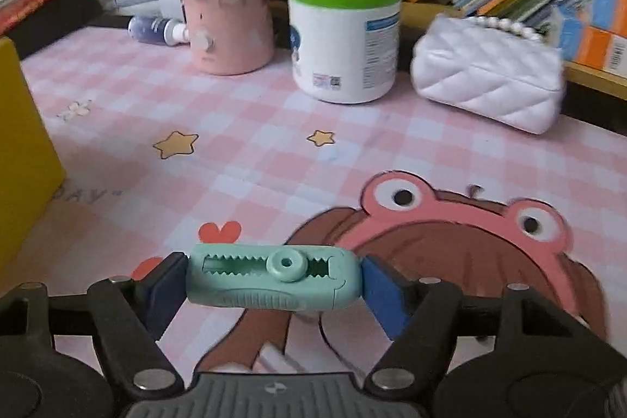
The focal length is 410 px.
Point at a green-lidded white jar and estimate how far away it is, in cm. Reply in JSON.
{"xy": [343, 6], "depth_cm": 27.3}
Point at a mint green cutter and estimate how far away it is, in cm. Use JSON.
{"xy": [292, 278], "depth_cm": 12.1}
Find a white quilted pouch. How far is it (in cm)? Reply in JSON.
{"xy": [497, 74], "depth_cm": 25.8}
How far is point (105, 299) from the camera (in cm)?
8.0
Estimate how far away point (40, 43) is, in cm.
52.4
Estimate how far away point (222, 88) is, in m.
0.36
